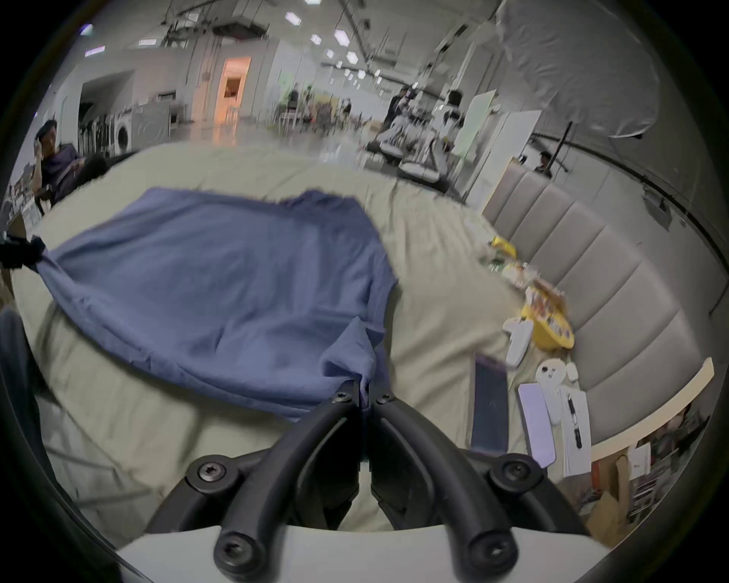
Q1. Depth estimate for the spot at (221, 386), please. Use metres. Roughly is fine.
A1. 0.16 m from the camera.

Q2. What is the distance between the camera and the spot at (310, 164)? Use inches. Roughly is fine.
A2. Approximately 29 in.

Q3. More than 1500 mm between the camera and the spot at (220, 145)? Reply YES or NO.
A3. NO.

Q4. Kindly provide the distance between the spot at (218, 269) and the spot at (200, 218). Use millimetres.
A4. Straight line: 163 mm.

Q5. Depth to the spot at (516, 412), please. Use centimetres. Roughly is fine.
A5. That's 25 cm.

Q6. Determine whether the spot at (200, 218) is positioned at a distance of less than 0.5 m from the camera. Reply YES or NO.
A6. YES.

